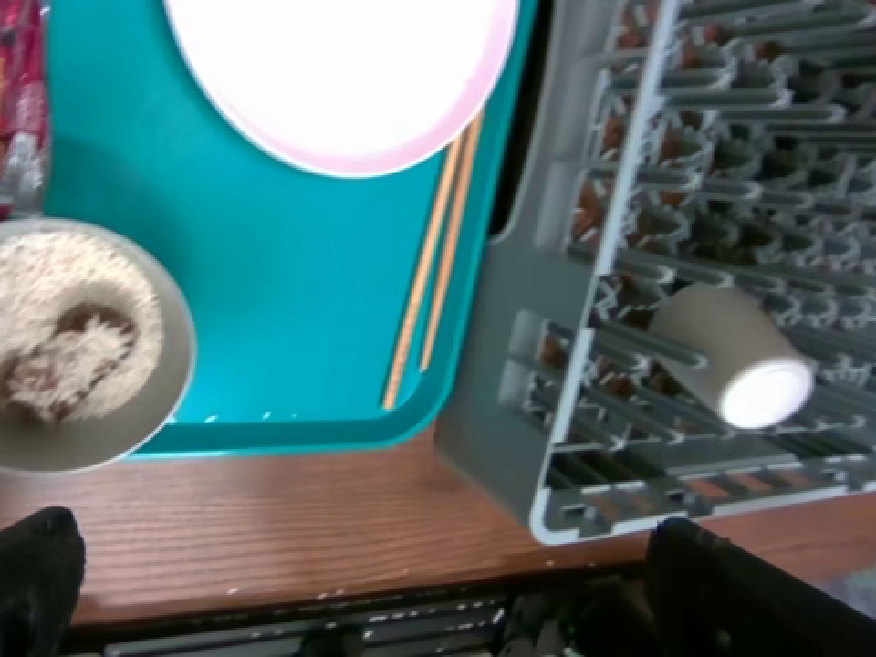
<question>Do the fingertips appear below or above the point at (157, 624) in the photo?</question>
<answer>The fingertips appear above the point at (157, 624) in the photo.</answer>
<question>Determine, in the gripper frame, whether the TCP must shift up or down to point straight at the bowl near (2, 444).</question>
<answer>Go down.</answer>
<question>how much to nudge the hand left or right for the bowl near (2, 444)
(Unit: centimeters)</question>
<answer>Roughly 16.8 centimetres left for the bowl.</answer>
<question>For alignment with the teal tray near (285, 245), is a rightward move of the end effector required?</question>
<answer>no</answer>
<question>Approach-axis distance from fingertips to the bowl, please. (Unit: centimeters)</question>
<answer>Still 15.1 centimetres.</answer>
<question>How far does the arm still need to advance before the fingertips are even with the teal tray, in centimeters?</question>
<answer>25.1 centimetres ahead.</answer>
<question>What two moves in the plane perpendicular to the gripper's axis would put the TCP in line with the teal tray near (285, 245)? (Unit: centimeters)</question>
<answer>Move 4.6 centimetres left and 3.2 centimetres down.</answer>
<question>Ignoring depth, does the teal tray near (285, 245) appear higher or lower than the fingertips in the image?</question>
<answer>In the image, the teal tray near (285, 245) appears higher than the fingertips.</answer>
